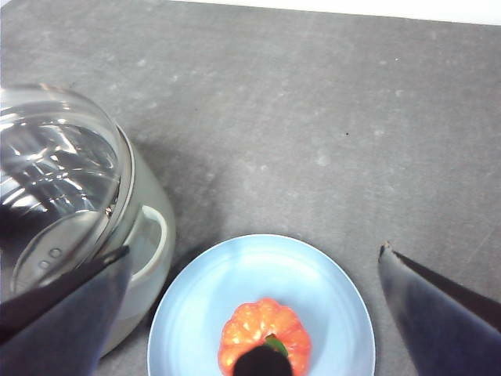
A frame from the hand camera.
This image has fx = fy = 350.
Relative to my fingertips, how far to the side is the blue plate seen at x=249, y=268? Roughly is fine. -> Left 7 mm
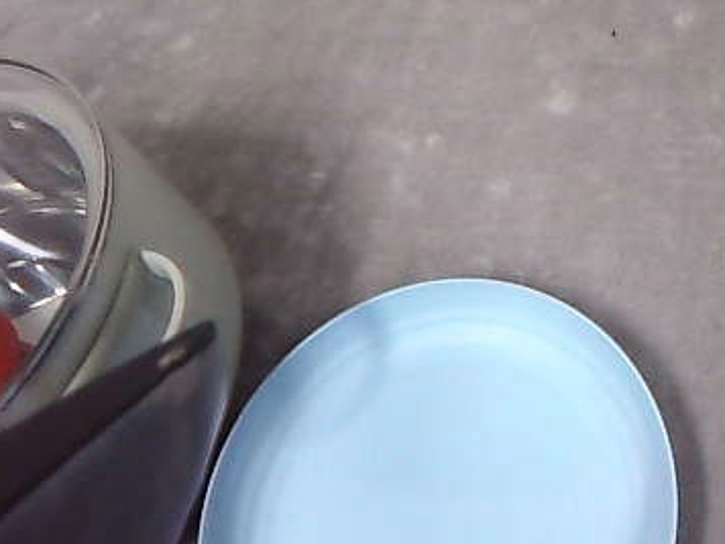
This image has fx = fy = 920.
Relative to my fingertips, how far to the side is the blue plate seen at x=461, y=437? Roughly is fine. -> Left 15 mm
